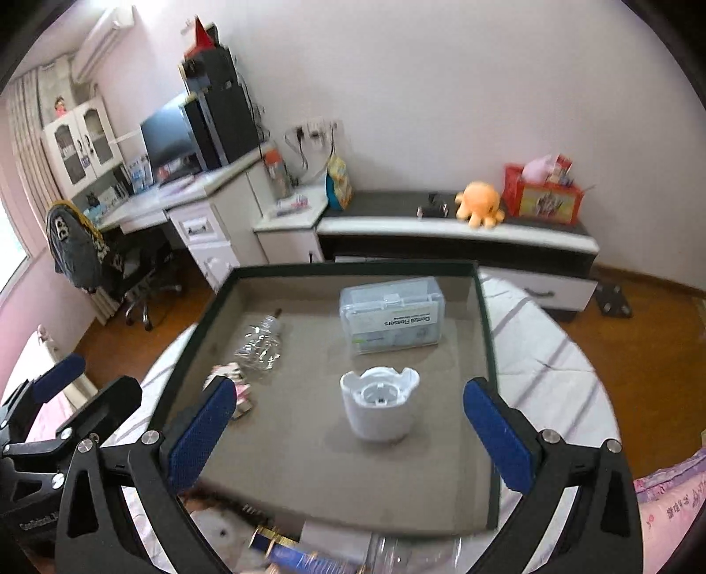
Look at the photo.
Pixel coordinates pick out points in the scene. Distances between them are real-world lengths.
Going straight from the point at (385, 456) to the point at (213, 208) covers 40.2 inches.
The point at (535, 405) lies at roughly 7.3 inches from the camera.
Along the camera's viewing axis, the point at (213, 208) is 35.7 inches out.
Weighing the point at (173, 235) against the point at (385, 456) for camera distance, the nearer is the point at (385, 456).
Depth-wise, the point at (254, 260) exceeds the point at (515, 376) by 38.4 inches.
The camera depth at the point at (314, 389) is 9.6 inches.
